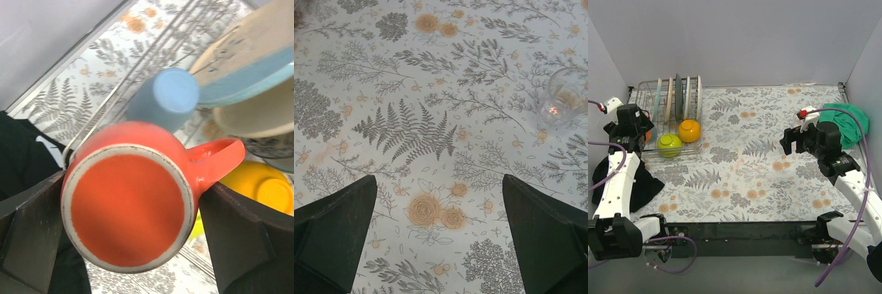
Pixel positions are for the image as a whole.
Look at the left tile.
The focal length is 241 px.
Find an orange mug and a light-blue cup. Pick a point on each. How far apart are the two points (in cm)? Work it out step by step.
Orange mug: at (127, 205), depth ≈ 10.6 cm
Light-blue cup: at (165, 99), depth ≈ 24.7 cm
Gap in the image plane ≈ 8.3 cm
Depth gap = 24.7 - 10.6 = 14.1 cm
Total distance = √(gap in the image plane² + depth gap²) = √(8.3² + 14.1²) = 16.4 cm
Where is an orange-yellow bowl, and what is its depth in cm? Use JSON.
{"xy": [263, 187], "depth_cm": 30.1}
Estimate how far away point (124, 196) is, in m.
0.105
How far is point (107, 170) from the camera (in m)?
0.103
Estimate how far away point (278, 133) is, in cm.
24.9
